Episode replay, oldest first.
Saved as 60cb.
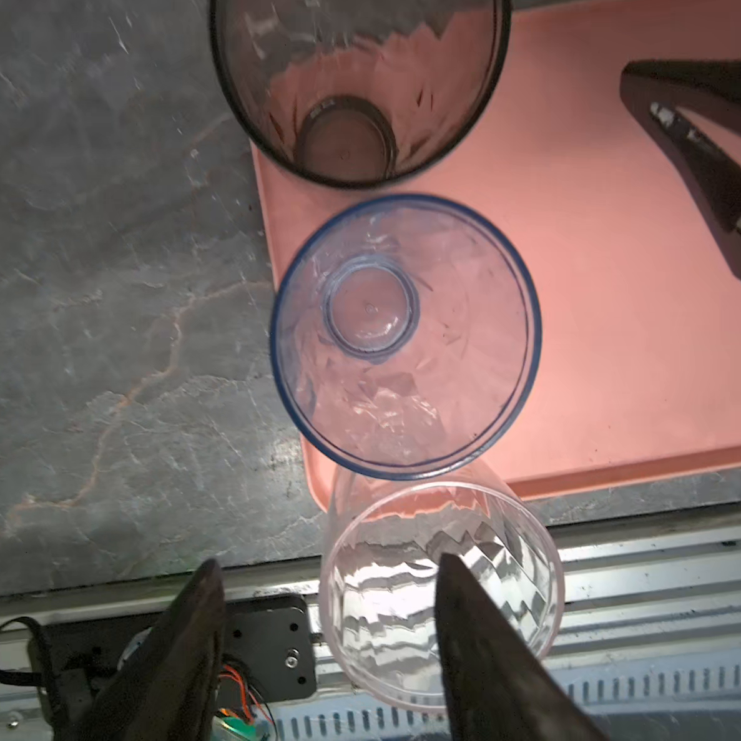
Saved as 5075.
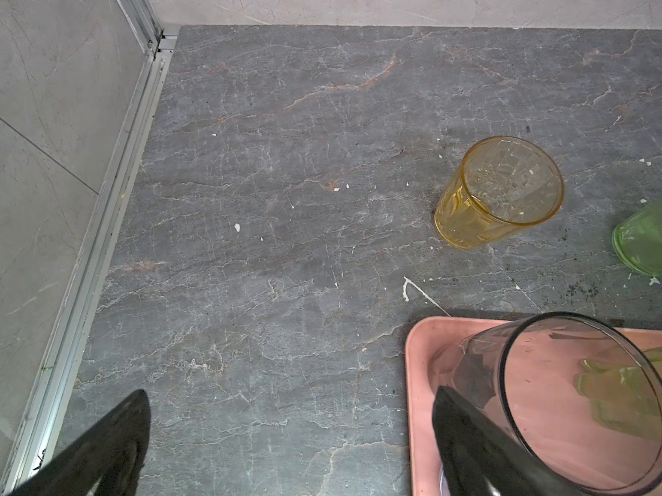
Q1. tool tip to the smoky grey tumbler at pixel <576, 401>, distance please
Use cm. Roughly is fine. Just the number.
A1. 23

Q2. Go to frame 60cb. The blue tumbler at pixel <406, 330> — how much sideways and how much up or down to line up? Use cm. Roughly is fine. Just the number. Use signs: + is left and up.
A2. -3, 3

